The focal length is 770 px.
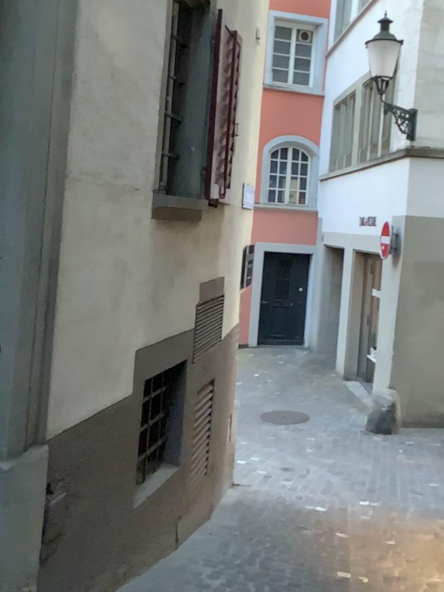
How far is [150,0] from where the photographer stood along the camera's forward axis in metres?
3.76

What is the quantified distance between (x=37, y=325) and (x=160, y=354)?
165cm

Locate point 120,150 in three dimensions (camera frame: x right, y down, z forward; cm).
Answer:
(-47, -68, 357)

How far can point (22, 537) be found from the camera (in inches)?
121

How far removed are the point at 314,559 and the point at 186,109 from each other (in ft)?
9.77

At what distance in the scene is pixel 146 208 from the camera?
13.2 feet

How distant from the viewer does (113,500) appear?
3.73 m

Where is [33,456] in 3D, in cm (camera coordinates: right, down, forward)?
(-73, 62, 308)

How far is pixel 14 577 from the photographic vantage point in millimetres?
3069

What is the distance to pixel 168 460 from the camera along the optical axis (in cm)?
491

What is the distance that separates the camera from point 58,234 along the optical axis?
307 cm

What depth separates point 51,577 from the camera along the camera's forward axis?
3.53m

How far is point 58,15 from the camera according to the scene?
2.88m

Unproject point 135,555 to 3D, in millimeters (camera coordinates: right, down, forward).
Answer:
(-475, 1422, 4443)
